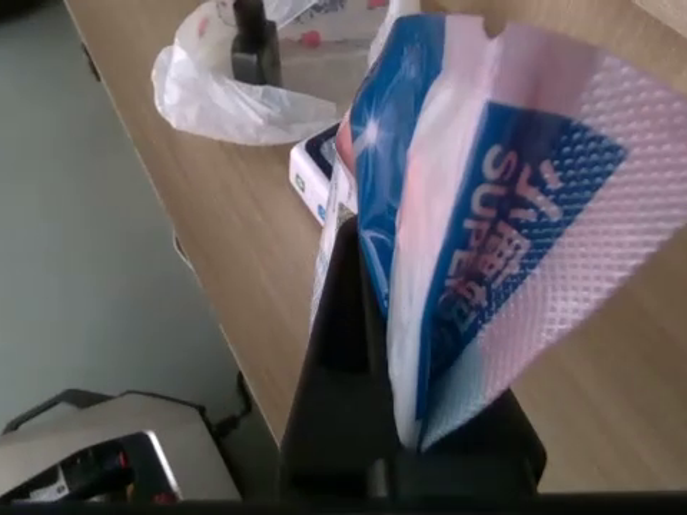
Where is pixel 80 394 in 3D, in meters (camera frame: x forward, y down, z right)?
(0.962, 0.286, -0.548)

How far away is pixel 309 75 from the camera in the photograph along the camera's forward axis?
600 mm

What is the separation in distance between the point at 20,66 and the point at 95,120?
16.47 inches

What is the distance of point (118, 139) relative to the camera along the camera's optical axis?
1485 mm

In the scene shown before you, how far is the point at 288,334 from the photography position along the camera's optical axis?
434 millimetres

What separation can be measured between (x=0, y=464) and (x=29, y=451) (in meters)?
0.050

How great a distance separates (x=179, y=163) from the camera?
523mm

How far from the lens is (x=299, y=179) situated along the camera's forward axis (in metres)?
0.483

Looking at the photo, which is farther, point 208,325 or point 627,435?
point 208,325

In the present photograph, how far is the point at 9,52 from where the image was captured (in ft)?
5.514

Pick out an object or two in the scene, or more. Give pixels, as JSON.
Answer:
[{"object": "packet", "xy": [507, 200]}]

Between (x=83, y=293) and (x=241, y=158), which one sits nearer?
(x=241, y=158)

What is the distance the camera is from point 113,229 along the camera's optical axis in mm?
1333

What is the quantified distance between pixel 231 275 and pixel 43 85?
1613 millimetres

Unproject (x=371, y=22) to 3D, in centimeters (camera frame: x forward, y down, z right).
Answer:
(61.4, -31.1, 3.7)

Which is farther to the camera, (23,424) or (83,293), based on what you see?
(83,293)

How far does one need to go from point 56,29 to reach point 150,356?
1416 millimetres

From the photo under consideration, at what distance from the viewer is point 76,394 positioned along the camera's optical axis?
960 millimetres
